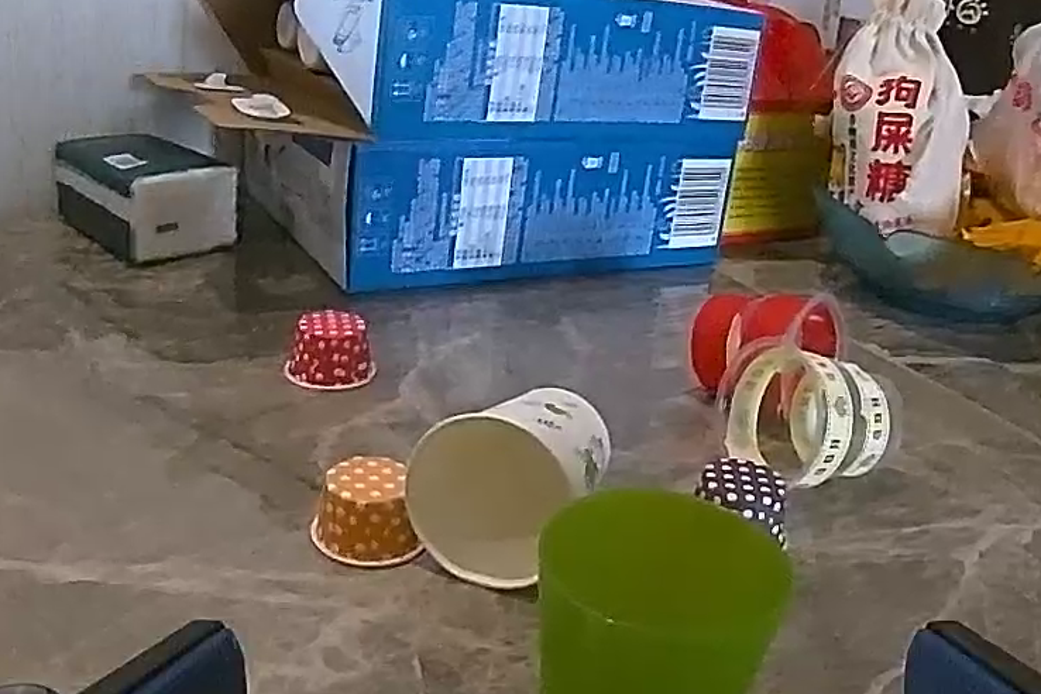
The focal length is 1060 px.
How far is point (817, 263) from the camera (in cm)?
85.1
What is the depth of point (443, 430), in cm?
39.5
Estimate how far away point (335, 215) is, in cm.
65.9
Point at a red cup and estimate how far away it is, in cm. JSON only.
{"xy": [333, 354], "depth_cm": 54.1}
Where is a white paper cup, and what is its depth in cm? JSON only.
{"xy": [490, 476], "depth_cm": 39.4}
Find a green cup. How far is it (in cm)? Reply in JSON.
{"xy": [662, 597], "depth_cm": 30.9}
